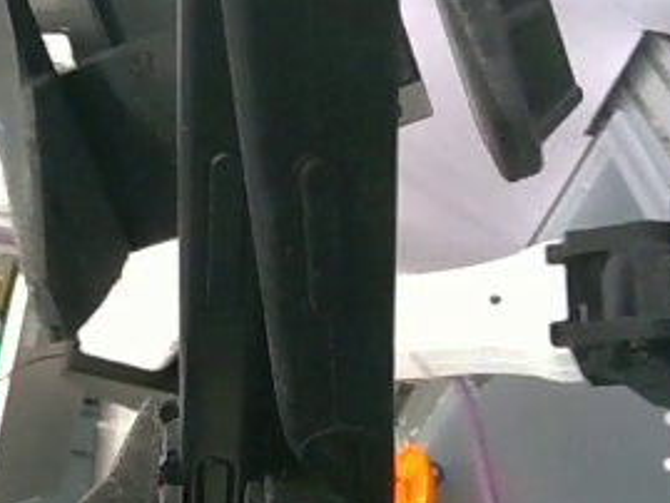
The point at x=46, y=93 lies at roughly 21.2 cm from the camera.
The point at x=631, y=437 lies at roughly 69.7 cm from the camera.
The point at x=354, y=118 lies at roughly 8.8 cm from the camera.
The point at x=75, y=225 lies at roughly 20.1 cm from the camera.
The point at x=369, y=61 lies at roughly 8.6 cm from the camera.
